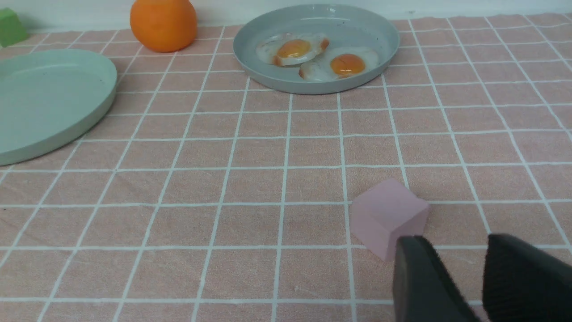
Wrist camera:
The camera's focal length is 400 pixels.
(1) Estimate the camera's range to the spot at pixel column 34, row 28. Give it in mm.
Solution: Approximately 570 mm
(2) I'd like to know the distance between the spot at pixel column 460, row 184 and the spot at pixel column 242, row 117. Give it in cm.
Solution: Approximately 20.3 cm
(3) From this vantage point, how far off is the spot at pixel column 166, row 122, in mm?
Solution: Approximately 391 mm
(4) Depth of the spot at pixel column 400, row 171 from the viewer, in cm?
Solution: Approximately 32.5 cm
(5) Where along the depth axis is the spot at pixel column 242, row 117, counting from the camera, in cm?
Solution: Approximately 39.0 cm
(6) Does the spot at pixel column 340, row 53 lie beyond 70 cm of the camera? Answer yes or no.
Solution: No
